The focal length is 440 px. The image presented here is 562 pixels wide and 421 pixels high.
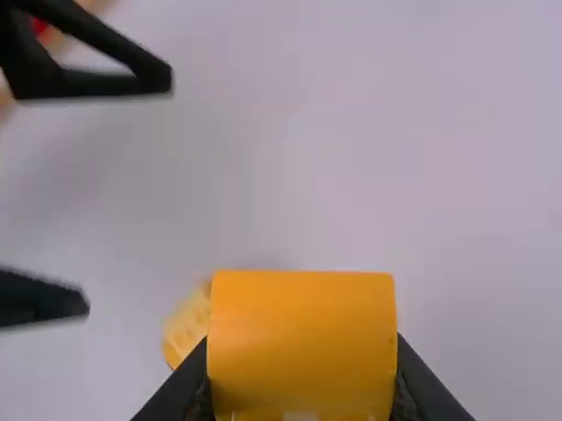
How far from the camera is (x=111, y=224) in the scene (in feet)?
1.065

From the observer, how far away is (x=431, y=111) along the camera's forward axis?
0.871 feet

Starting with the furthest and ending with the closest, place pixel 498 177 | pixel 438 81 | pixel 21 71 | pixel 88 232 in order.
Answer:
pixel 88 232 > pixel 438 81 > pixel 498 177 > pixel 21 71

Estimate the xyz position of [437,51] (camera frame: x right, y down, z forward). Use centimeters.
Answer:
(10.2, -10.4, 27.5)

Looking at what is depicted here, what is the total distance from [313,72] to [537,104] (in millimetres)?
144

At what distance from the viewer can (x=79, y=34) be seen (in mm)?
158

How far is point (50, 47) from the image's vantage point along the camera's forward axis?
0.399 metres

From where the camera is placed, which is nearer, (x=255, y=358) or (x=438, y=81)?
(x=255, y=358)

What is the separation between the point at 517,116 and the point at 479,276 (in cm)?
9.7

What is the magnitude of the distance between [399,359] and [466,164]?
0.662ft

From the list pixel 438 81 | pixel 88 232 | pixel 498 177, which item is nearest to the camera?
pixel 498 177

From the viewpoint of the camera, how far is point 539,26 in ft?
0.843

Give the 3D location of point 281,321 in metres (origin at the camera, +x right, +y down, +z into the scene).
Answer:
(0.000, 0.019, 0.073)

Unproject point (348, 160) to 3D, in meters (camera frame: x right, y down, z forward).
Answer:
(0.043, -0.032, 0.276)

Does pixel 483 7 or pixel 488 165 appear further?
pixel 483 7

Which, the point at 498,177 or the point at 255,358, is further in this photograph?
the point at 498,177

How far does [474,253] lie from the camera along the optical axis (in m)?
0.236

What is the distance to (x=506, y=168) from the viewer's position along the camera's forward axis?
0.242 metres

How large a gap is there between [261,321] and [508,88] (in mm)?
247

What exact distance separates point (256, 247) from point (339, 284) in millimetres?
208

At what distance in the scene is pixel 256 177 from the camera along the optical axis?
29.5 centimetres

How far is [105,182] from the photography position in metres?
0.337

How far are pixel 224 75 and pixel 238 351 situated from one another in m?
0.285
